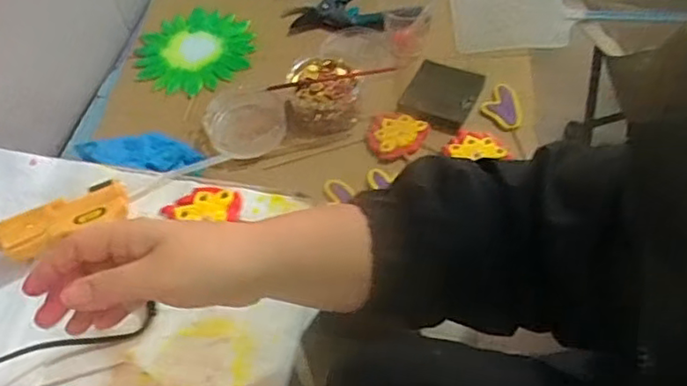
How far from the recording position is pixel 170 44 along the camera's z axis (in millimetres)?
958

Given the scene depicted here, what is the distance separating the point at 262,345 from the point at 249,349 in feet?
0.036

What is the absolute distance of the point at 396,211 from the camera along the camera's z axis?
38.5cm

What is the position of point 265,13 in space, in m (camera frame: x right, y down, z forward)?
(-0.124, -0.285, 1.003)

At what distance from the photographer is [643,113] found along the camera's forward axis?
64.8cm

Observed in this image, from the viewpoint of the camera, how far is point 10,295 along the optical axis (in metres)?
0.575

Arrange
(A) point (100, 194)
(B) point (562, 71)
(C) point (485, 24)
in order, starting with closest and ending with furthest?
(A) point (100, 194) → (C) point (485, 24) → (B) point (562, 71)

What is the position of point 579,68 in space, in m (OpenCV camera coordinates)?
(0.503, -0.266, 1.347)

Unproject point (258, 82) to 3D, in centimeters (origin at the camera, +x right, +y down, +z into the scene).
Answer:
(-12.1, -15.7, 89.8)

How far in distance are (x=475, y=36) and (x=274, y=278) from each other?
2.158 feet

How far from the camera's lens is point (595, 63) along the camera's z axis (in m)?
0.975

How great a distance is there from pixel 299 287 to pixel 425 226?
85 mm

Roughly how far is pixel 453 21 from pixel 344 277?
2.139ft

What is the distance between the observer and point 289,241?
381 millimetres

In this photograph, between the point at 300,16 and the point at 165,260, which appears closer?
the point at 165,260

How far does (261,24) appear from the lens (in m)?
0.992

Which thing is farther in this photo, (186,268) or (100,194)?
(100,194)

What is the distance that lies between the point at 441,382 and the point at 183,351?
0.765ft

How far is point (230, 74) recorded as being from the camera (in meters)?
0.925

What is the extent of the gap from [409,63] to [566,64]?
581 millimetres

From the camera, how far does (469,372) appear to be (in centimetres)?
57.0

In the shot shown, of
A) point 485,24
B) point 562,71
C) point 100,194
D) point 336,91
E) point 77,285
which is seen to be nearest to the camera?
point 77,285

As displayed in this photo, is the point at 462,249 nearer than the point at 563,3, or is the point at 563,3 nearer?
the point at 462,249
